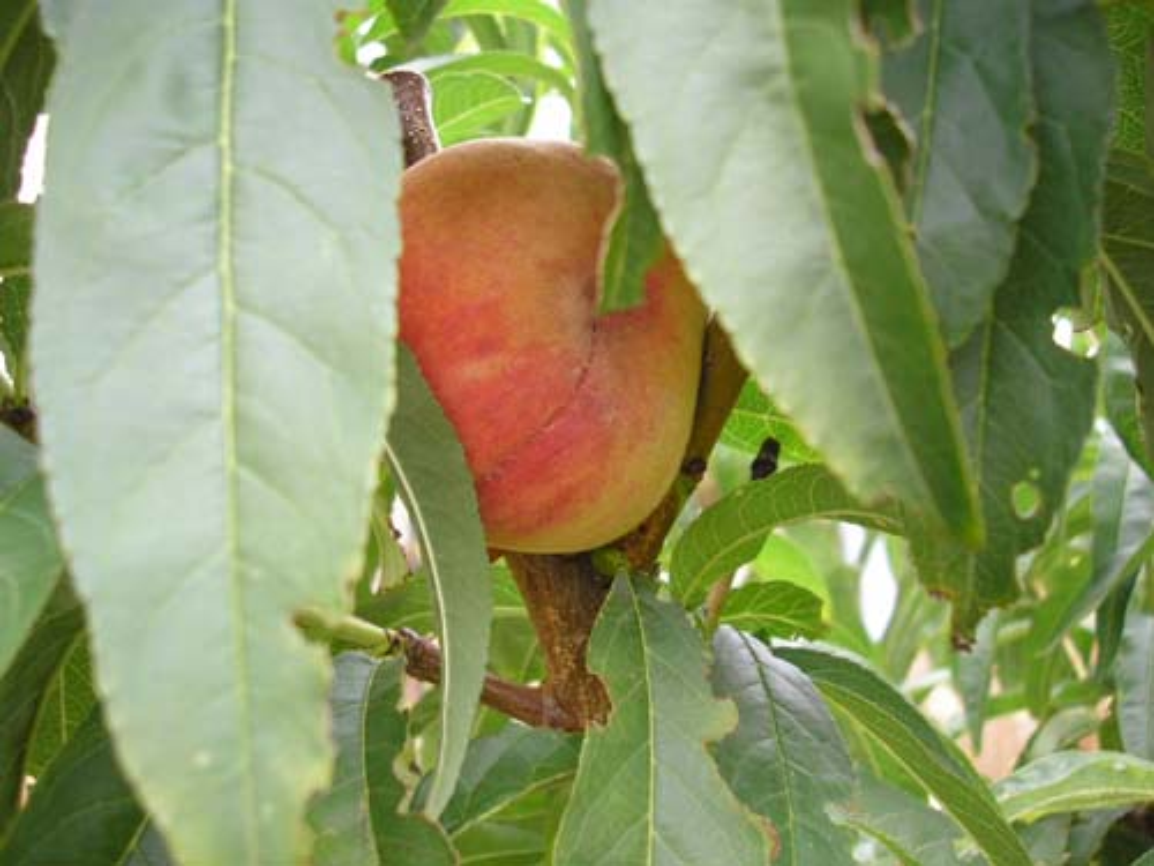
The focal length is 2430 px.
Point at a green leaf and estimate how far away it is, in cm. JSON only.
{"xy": [446, 560], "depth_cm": 38.4}
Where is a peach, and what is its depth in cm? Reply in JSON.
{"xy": [543, 342], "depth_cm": 39.9}
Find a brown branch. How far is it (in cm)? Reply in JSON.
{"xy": [578, 573], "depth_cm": 45.4}
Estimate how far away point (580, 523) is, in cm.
41.5
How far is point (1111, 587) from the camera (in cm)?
59.8
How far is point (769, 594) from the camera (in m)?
0.517
